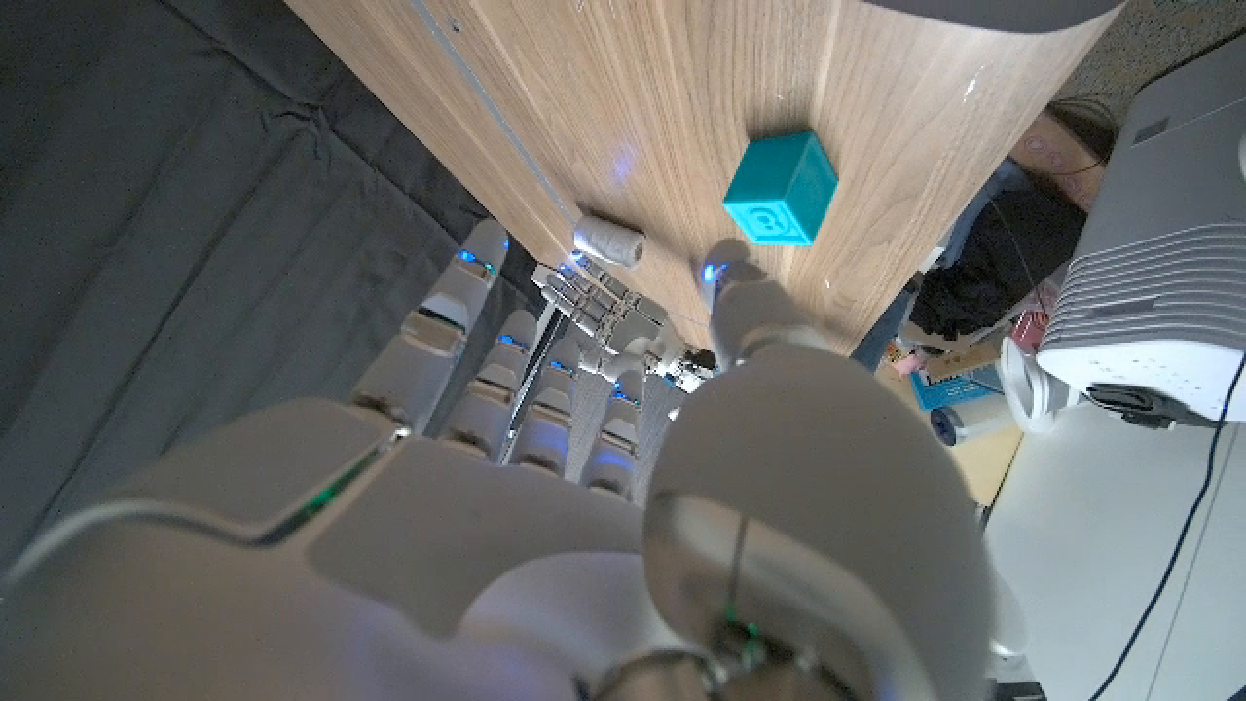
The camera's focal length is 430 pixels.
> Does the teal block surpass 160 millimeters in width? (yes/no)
no
